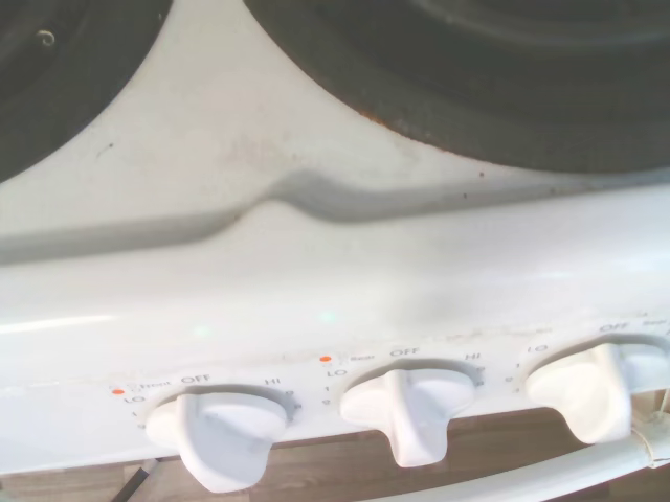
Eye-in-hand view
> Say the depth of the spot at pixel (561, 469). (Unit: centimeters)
31.4
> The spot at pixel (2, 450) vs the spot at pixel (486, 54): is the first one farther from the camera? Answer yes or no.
Yes.
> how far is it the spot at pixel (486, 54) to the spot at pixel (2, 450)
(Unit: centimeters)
22.8
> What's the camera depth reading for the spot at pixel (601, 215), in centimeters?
18.2
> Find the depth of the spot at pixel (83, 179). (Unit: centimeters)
19.6
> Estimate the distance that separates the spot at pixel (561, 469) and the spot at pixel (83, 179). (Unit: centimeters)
25.8
